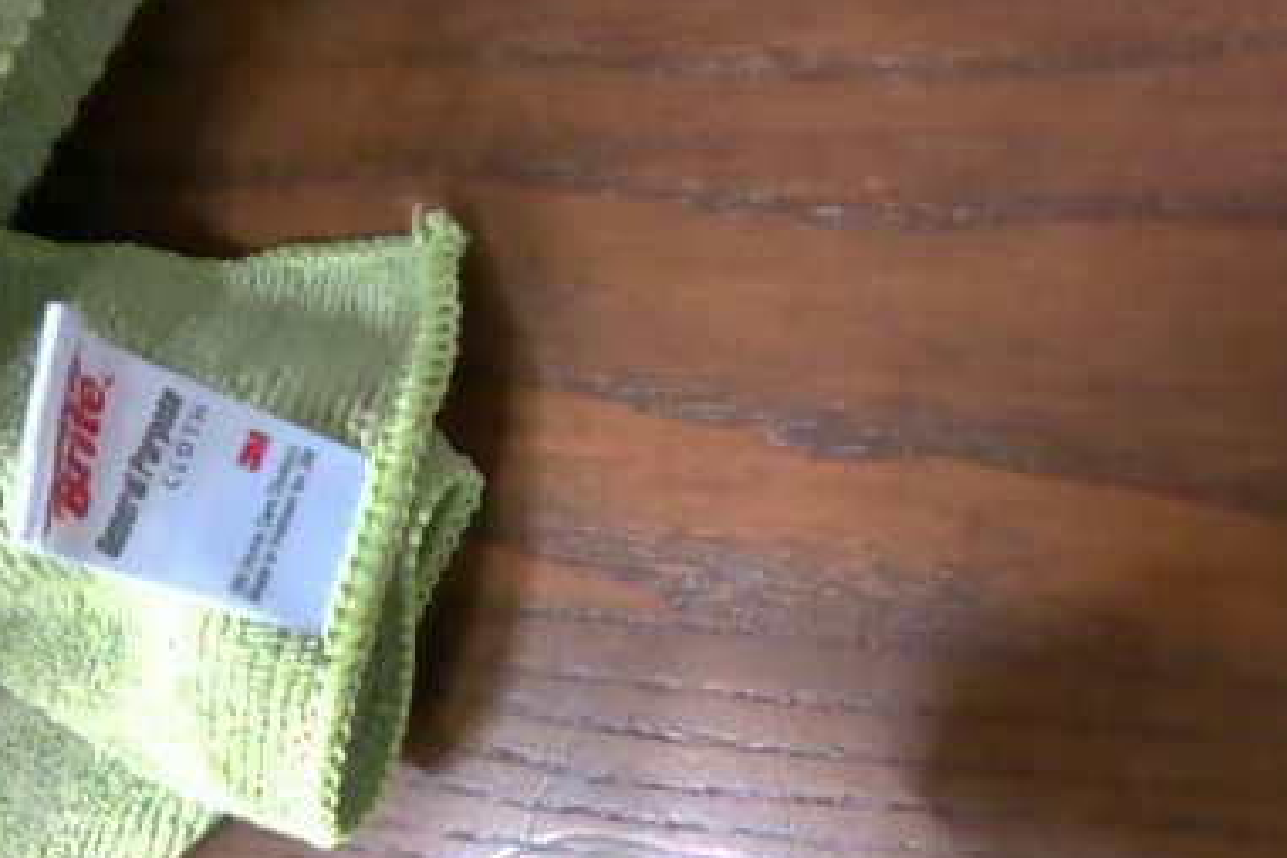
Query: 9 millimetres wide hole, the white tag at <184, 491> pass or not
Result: nope
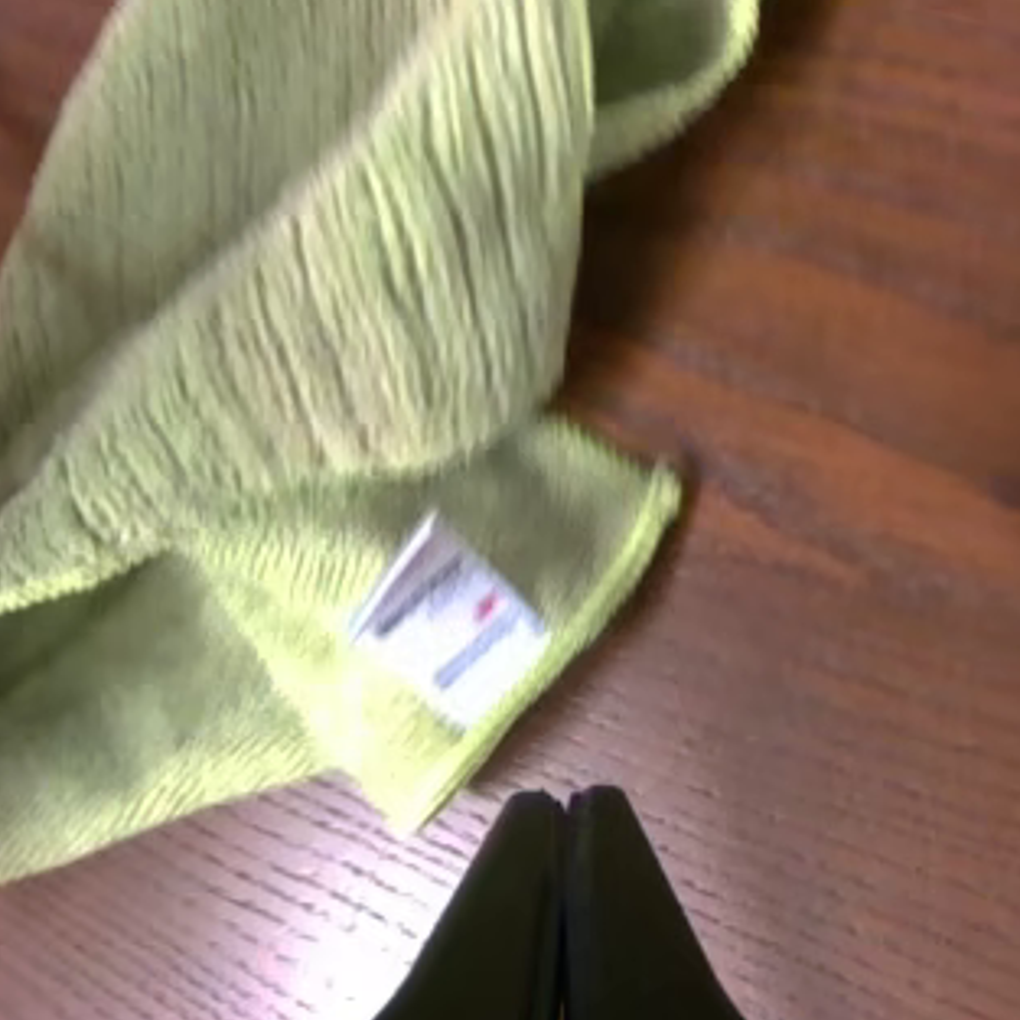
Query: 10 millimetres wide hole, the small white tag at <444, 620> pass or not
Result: nope
